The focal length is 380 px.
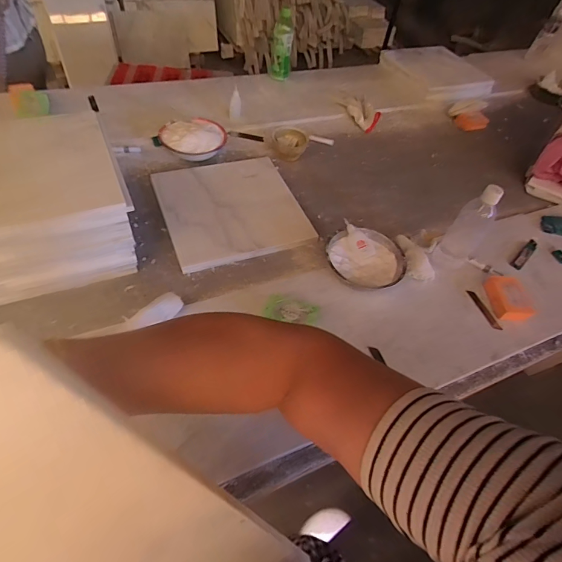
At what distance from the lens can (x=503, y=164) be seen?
3.645ft

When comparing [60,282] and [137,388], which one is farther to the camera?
[60,282]

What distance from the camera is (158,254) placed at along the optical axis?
78.1cm

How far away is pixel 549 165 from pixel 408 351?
81.3 cm

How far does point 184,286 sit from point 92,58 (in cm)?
234.3

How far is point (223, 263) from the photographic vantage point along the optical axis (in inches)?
30.86

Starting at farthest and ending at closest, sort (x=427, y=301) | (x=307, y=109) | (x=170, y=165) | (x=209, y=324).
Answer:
(x=307, y=109) > (x=170, y=165) > (x=427, y=301) > (x=209, y=324)

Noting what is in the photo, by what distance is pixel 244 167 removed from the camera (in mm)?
938

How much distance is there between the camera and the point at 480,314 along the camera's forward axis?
780mm

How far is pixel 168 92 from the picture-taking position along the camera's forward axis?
1152 millimetres

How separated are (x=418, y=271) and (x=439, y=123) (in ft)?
2.394

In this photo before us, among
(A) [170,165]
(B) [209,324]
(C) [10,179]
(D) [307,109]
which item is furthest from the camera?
(D) [307,109]

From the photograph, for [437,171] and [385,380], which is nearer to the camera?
[385,380]

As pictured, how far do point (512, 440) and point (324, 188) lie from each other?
87.9 cm

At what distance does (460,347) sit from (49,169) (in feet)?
2.724

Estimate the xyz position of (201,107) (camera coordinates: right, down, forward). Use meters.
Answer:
(-0.234, -0.512, 1.114)

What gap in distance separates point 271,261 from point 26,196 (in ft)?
1.484

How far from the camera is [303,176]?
99.0 cm

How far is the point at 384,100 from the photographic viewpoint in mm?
1310

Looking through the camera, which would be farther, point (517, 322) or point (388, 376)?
point (517, 322)

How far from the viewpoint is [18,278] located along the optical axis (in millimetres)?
653

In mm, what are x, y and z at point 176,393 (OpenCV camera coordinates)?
(-67, 72, 245)

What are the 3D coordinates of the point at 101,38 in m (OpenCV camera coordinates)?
(-1.089, -1.466, 2.285)
